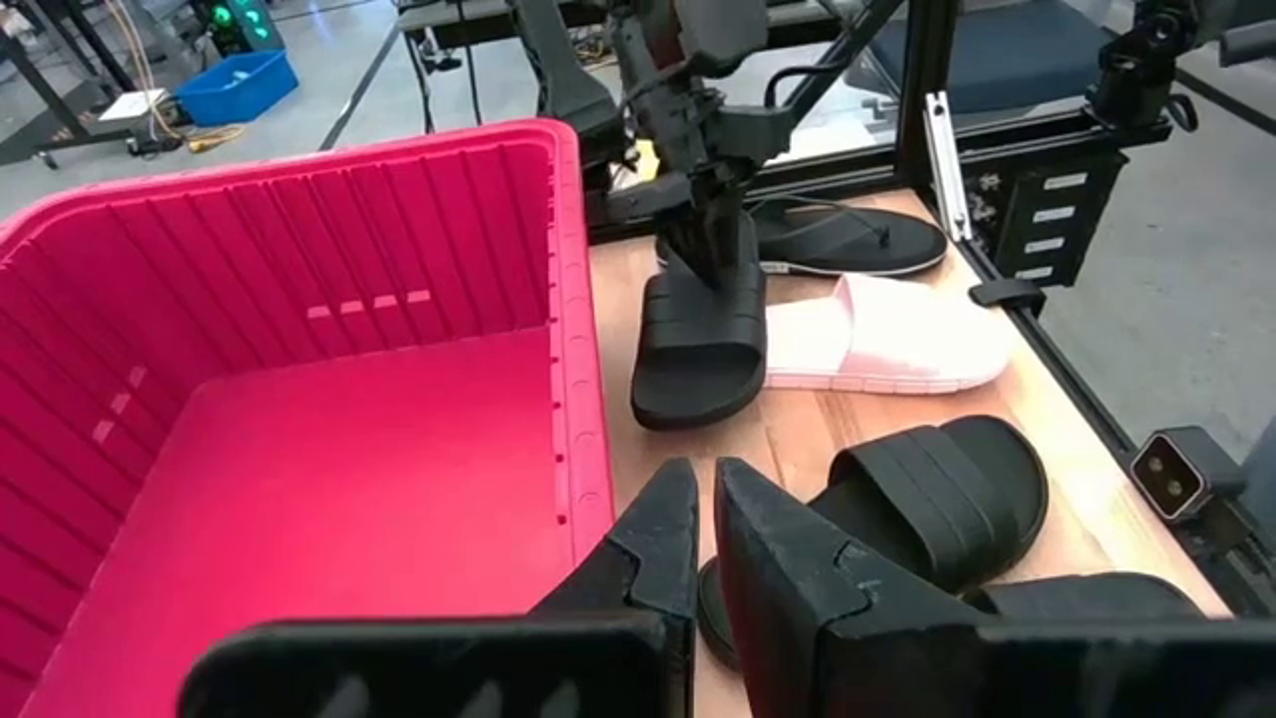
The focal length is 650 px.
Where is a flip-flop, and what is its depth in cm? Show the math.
Pixel: (938, 491)
Edge pixels: (862, 445), (1034, 538)
Apparent size = √((1034 - 862)² + (538 - 445)²) = 196 px
Physical size ≈ 12.0 cm
Distance from the camera = focal length × physical size / apparent size = 650 × 12.0 / 196 = 39.8 cm
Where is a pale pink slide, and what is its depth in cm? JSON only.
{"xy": [892, 338], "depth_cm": 50.2}
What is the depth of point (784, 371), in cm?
54.3
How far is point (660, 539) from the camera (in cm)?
7.4
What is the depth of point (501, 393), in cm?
58.8
